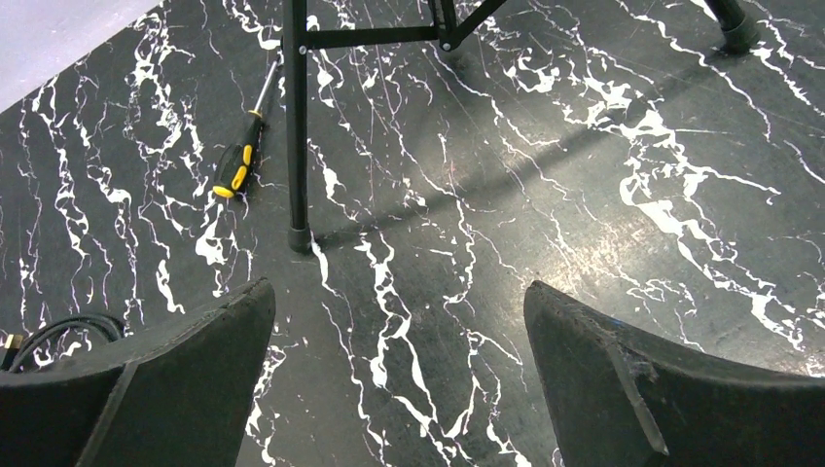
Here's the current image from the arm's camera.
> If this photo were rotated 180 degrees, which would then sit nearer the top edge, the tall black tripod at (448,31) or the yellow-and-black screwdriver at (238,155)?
The yellow-and-black screwdriver
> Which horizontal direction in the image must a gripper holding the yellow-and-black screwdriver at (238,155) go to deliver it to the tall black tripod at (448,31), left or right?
Right
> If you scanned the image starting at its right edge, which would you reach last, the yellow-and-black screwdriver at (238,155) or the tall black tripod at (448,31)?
The yellow-and-black screwdriver
